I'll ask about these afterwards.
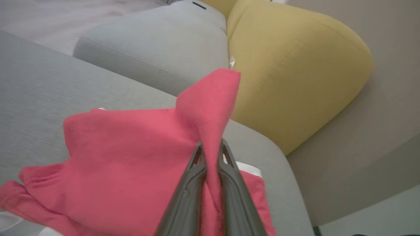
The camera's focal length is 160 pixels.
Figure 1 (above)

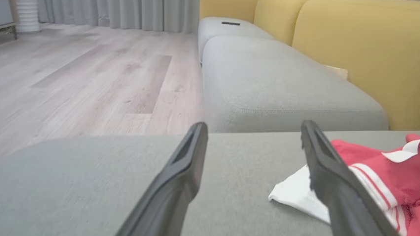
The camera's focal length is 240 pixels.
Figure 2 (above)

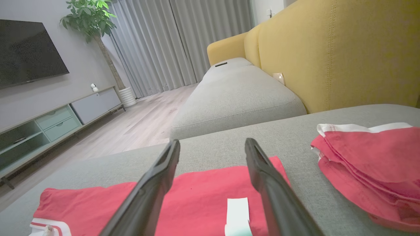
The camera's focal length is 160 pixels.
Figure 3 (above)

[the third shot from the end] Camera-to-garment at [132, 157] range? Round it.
14 cm

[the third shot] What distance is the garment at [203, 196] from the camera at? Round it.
22 cm

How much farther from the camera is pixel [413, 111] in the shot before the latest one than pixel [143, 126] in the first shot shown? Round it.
52 cm

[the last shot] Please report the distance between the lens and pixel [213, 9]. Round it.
313 cm

